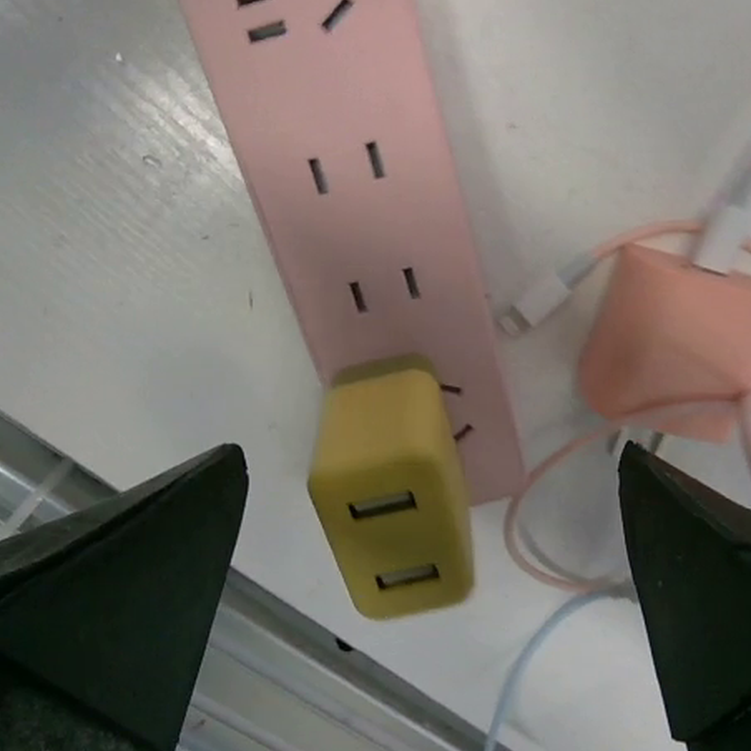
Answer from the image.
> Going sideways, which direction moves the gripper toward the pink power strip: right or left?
left
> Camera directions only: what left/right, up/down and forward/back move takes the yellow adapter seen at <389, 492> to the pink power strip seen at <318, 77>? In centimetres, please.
left 1.5, then up 8.1, then forward 1.0
